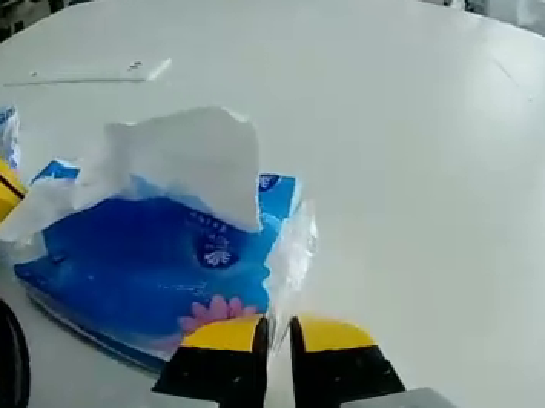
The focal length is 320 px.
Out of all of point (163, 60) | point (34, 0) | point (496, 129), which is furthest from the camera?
point (34, 0)

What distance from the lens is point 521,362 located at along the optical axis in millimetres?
119

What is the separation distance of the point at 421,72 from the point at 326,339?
356 millimetres

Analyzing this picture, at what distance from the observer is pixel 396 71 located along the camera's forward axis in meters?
0.335

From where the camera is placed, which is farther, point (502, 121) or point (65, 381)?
point (502, 121)

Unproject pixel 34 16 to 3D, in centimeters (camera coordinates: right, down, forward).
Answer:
(-301.3, -225.0, 271.2)

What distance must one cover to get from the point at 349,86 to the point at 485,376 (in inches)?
10.95

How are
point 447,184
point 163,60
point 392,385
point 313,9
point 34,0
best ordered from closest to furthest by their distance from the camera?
point 392,385
point 447,184
point 163,60
point 313,9
point 34,0

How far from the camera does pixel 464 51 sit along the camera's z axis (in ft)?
1.368

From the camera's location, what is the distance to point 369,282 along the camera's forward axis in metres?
0.160

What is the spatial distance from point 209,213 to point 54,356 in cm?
11.8

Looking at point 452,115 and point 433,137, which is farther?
point 452,115

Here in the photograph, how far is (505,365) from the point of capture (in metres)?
0.120

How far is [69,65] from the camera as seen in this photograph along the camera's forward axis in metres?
0.378

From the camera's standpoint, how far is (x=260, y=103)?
279mm

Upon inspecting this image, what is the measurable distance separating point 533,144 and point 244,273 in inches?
12.12

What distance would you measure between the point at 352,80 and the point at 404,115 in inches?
3.01

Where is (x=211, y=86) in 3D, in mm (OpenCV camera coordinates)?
(-62, -117, 305)

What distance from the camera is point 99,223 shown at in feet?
0.408

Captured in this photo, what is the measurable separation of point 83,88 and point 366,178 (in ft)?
1.086

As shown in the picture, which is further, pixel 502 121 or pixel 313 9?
pixel 313 9

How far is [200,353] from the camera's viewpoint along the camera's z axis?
0.084 metres

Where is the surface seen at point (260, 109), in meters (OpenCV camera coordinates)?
(-0.011, -0.082, 0.273)
